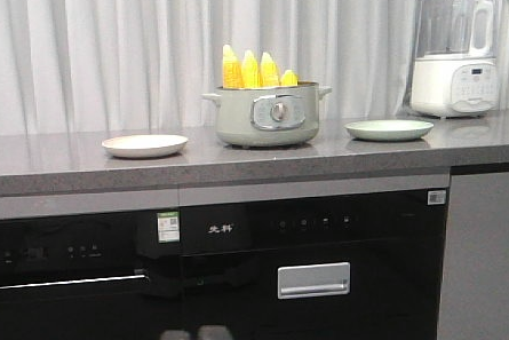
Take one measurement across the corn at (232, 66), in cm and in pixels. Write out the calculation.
Physical span ~ 8.5 cm
Edges: (232, 49), (232, 87)
Apparent span = 87 - 49 = 38 px
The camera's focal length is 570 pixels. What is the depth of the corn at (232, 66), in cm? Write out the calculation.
Distance from the camera = focal length * physical span / apparent span = 570 * 8.5 / 38 = 127.5 cm
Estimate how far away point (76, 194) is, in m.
1.139
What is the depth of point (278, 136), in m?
1.236
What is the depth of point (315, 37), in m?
1.726
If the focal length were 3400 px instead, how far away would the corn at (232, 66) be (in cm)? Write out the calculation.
Distance from the camera = focal length * physical span / apparent span = 3400 * 8.5 / 38 = 760.5 cm
